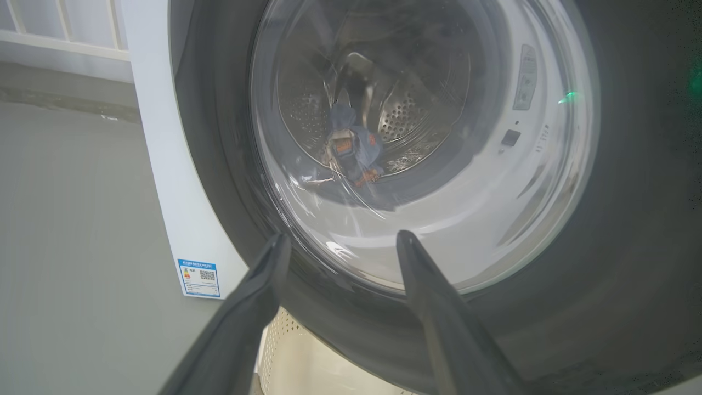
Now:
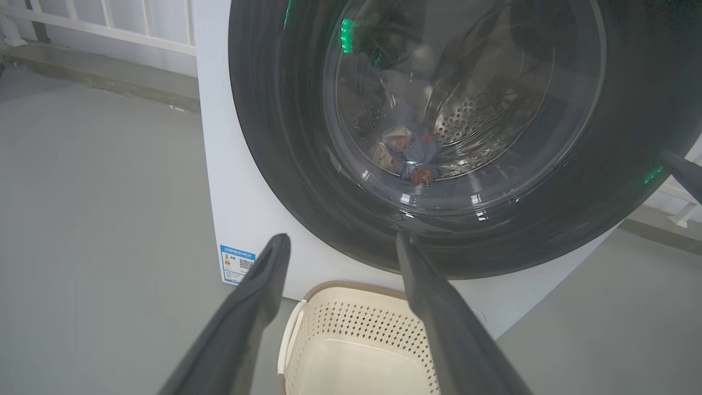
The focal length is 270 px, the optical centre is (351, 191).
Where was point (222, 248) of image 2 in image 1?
[180, 261]
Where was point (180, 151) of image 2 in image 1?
[119, 165]
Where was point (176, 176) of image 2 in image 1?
[117, 193]
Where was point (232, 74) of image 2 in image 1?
[174, 93]
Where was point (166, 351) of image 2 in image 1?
[133, 374]
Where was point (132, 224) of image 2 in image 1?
[75, 249]
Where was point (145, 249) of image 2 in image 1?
[93, 274]
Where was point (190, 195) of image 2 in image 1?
[136, 211]
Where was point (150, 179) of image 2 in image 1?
[88, 198]
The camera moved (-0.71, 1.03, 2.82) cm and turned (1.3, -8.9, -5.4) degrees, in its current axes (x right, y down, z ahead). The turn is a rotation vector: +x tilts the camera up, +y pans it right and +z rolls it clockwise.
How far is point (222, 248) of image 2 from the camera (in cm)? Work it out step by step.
In image 1: (180, 261)
Lens distortion: small
Corrected for the turn = (180, 261) rotated by (-1.3, 8.9, 5.4) degrees = (228, 248)
Parallax in x = 228 - 222 = 6 px, too small to triangulate
Depth by eye ≈ 48.3 cm
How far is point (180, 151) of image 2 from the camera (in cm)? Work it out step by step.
In image 1: (119, 165)
Lens distortion: too large to triangulate
Depth by eye ≈ 88.8 cm
